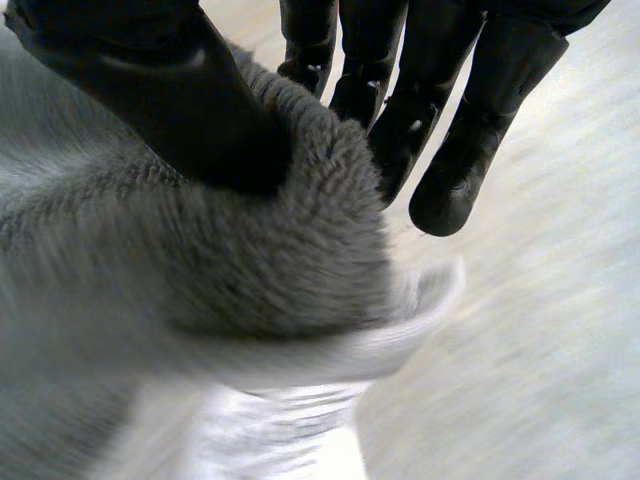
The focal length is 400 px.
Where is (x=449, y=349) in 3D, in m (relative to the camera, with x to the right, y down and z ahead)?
(0.180, 0.153, 0.532)

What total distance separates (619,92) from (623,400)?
0.49 metres

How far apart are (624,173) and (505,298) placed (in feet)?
0.93

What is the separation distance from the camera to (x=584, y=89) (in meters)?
0.65

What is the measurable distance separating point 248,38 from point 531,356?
692 millimetres

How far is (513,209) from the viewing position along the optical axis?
1.944 ft

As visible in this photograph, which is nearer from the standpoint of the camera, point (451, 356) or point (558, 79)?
point (451, 356)

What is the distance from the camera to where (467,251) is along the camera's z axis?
57.5 cm

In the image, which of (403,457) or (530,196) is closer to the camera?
(403,457)

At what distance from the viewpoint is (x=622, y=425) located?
0.49 meters

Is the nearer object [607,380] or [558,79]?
[607,380]

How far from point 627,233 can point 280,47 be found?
63.0 centimetres

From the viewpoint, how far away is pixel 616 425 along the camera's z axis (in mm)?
493

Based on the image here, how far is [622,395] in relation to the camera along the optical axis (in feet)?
1.65

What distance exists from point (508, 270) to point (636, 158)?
0.28 meters

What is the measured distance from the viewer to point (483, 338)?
53.5 centimetres

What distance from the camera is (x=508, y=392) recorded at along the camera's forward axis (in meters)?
0.51

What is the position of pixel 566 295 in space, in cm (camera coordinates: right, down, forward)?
(35.1, 8.2, 54.8)

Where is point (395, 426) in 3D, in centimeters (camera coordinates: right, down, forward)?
(10.2, 24.4, 50.4)

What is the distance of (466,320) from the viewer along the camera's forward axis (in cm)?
54.3

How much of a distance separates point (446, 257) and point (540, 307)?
0.471ft
